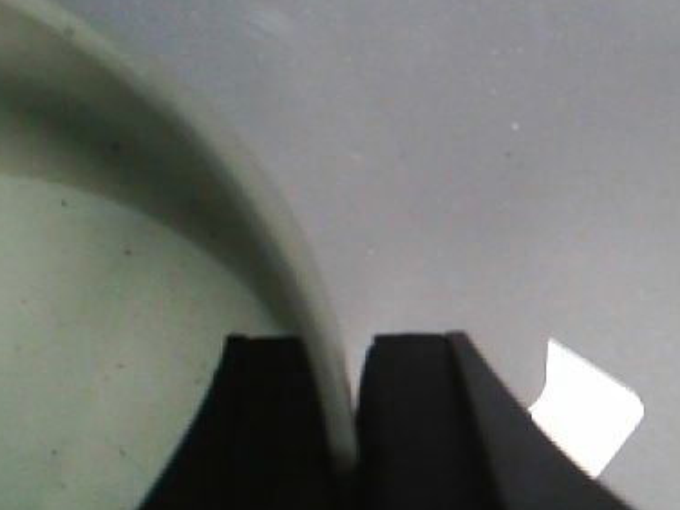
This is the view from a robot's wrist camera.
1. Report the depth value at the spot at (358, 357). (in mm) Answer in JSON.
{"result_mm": 172}
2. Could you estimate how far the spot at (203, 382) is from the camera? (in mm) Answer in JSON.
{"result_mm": 154}
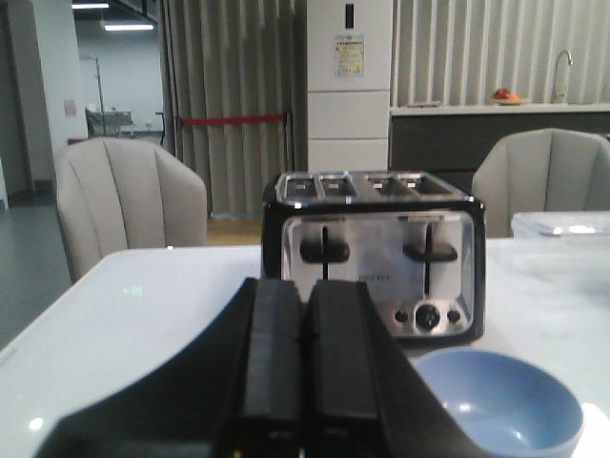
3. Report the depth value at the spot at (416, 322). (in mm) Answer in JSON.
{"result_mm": 528}
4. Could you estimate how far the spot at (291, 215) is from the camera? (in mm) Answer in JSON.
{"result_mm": 510}
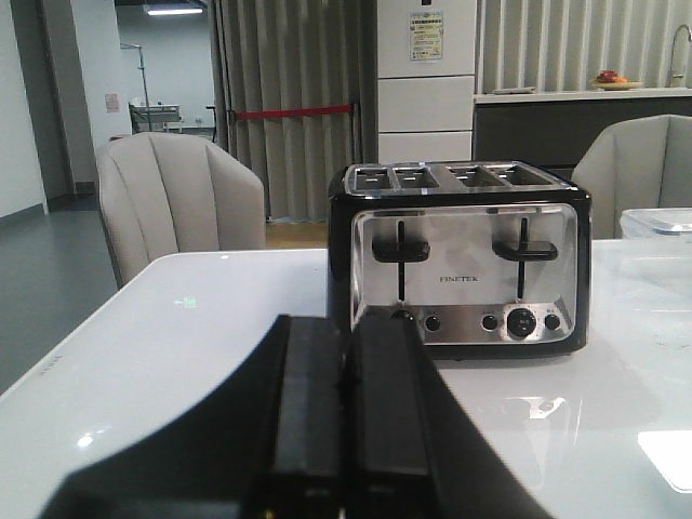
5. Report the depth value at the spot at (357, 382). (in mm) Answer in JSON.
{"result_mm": 93}
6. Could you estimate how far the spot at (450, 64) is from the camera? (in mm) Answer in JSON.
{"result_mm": 3294}
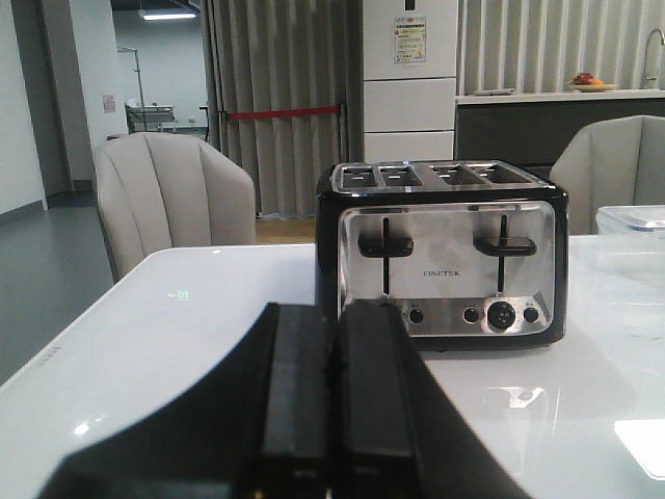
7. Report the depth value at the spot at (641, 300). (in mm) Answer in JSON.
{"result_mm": 660}
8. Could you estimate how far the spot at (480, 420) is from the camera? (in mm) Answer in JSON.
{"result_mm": 432}
